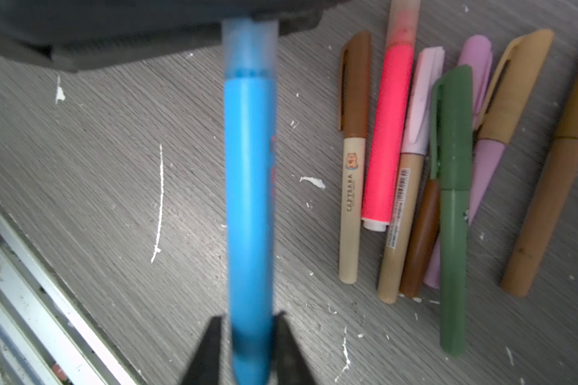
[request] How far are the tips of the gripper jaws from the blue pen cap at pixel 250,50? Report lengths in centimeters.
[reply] 8.6
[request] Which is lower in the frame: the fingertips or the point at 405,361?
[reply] the point at 405,361
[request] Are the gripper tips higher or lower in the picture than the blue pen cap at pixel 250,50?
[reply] lower
